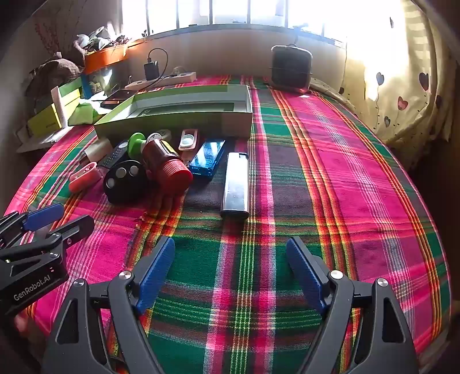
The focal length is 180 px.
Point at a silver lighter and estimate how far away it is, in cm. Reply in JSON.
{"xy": [235, 201], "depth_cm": 13.7}
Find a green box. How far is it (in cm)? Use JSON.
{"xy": [155, 107], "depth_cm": 31.4}
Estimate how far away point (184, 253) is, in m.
0.117
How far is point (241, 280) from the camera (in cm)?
10.4
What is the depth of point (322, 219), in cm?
13.6
